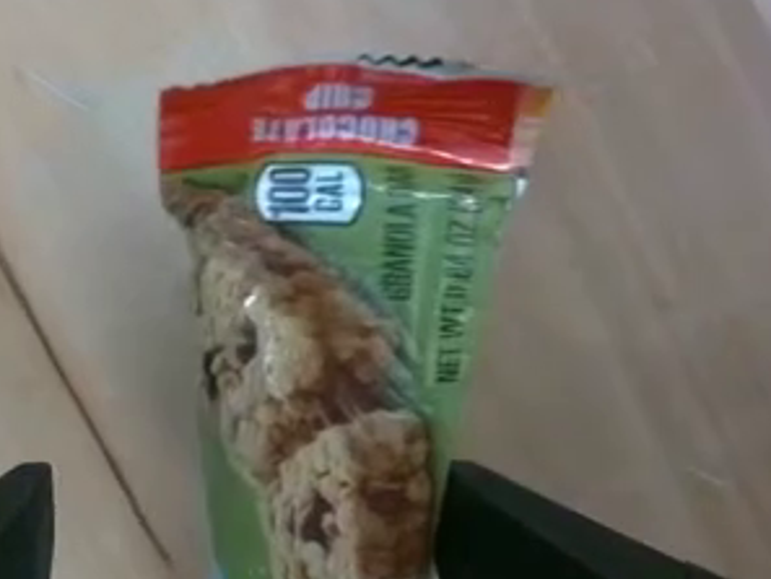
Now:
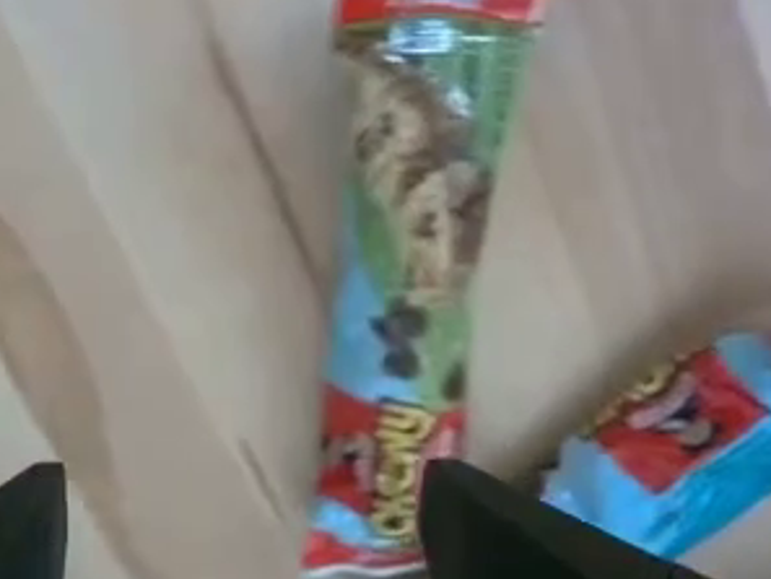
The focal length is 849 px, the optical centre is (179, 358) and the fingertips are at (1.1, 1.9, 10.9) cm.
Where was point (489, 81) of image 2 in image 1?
[428, 271]
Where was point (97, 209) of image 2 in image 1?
out of view
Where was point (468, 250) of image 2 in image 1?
[397, 558]
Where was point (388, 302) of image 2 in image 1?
out of view
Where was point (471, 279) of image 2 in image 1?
out of view
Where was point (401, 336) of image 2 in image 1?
out of view
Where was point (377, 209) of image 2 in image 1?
[238, 479]
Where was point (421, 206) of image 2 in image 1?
[306, 487]
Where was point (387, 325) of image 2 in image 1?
out of view
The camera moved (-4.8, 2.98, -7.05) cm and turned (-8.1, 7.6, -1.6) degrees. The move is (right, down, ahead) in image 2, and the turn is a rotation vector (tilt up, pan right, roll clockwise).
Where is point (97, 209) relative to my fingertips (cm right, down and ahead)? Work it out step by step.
Match in image 1: out of view, so can't triangulate
Depth ≈ 19.7 cm
Right of the camera = (x − centre x) × depth / focal length = (97 − 179) × 19.7 / 849 = -1.9 cm
Down from the camera = (y − centre y) × depth / focal length = (209 − 358) × 19.7 / 849 = -3.5 cm
Offset = (right, down, depth) − fingertips = (-1.9, -3.5, 19.7) − (1.1, 1.9, 10.9) = (-3.0, -5.4, 8.8) cm
Would the fingertips close on that exact spot? no
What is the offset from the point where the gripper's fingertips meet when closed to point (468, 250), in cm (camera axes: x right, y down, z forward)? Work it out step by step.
Match in image 1: (397, 558)
Lens distortion: small
Corrected for the turn = (397, 558) rotated by (8.1, -7.6, 1.6) degrees = (273, 435)
Disparity in x = 273 − 468 = -195 px
Pixels from centre = 273 − 179 = 94 px
Depth = (focal length × move right − pixels from centre × move ahead) / disparity = (849 × (-4.8) − 94 × (-7.05)) / (-195) = (-4075.2 − (-662.7)) / (-195) = -3412.5 / (-195) = 17.5 cm
Right of the camera = (x − centre x) × depth / focal length = (468 − 179) × 17.5 / 849 = 6.0 cm
Down from the camera = (y − centre y) × depth / focal length = (250 − 358) × 17.5 / 849 = -2.2 cm
Offset = (right, down, depth) − fingertips = (6.0, -2.2, 17.5) − (1.1, 1.9, 10.9) = (4.9, -4.1, 6.6) cm
Would the fingertips close on that exact spot? no
